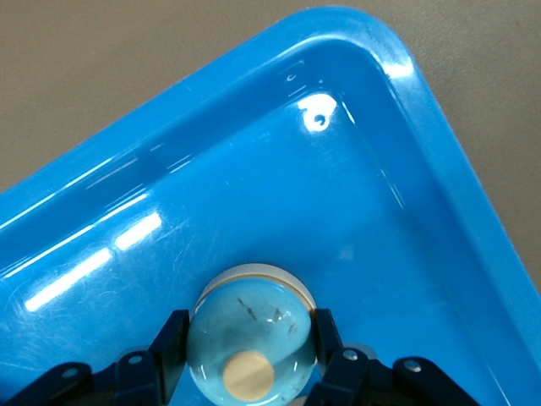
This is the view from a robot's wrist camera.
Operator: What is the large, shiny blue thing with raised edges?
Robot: A tray
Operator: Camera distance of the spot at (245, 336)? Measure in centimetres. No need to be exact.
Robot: 13 cm
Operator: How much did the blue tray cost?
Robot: Can't tell from the photo
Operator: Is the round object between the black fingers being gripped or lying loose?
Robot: It looks gripped
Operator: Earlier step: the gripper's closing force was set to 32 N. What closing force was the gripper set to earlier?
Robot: 32 N
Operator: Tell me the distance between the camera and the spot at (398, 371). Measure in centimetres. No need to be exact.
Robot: 10 cm
